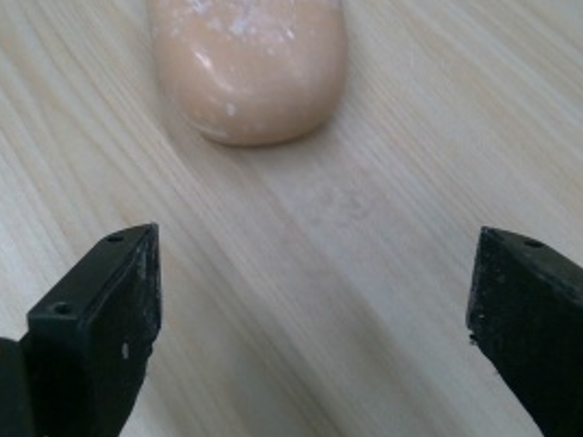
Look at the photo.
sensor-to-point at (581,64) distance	169 millimeters
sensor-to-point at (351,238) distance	142 millimeters
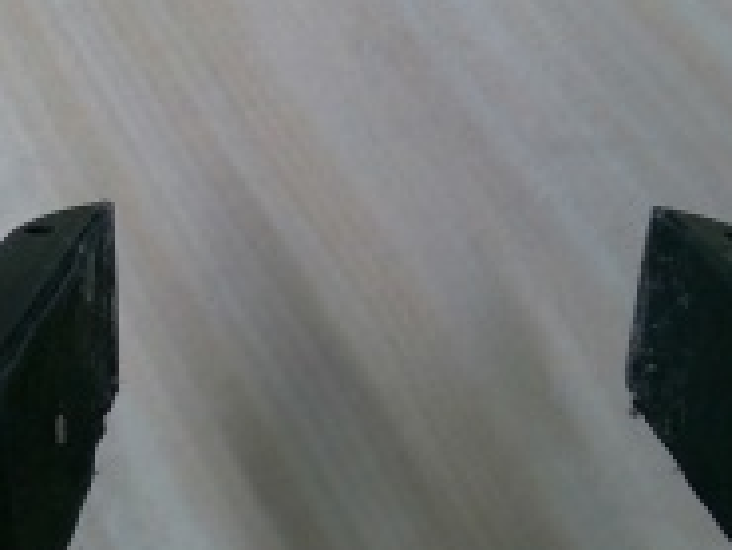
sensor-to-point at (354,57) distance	138 millimeters
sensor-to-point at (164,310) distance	133 millimeters
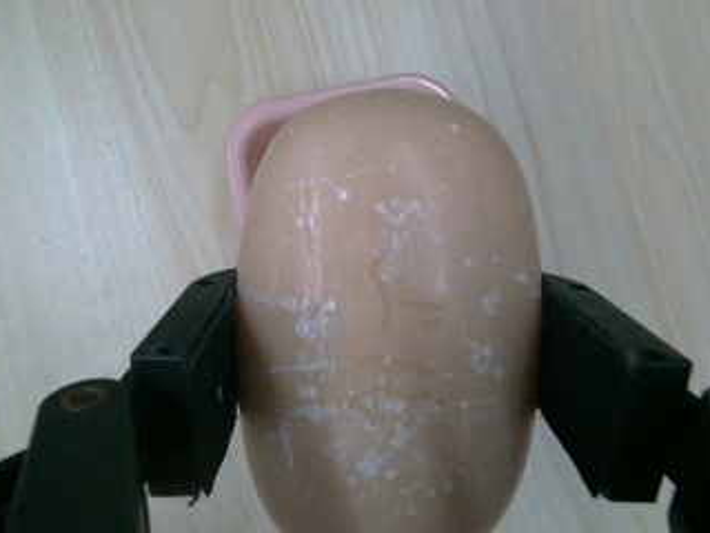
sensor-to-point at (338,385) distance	70 millimeters
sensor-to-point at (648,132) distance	213 millimeters
